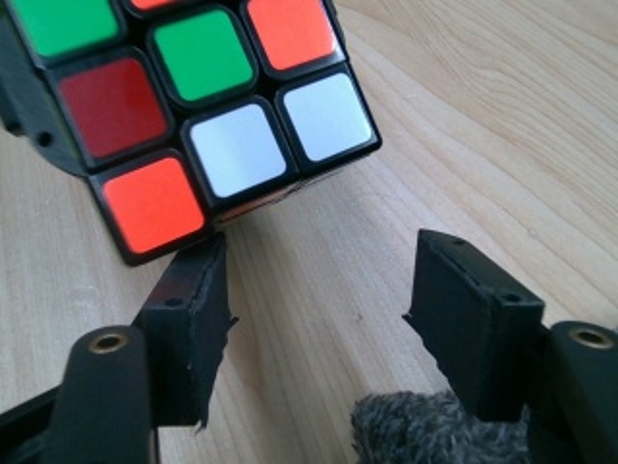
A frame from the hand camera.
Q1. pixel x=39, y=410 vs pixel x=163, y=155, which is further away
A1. pixel x=163, y=155

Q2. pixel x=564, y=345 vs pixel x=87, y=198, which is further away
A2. pixel x=87, y=198

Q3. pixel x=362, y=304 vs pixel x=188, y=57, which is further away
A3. pixel x=362, y=304

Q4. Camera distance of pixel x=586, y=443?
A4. Looks like 5.2 centimetres.

